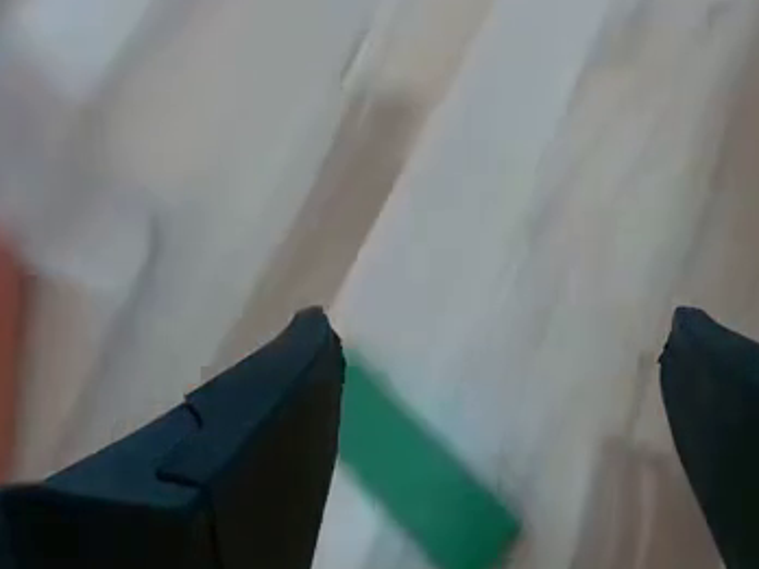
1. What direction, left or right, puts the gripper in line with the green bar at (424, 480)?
Left
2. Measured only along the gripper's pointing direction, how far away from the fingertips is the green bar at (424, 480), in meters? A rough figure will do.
0.06 meters
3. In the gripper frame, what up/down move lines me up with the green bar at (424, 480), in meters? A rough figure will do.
Down 0.07 meters
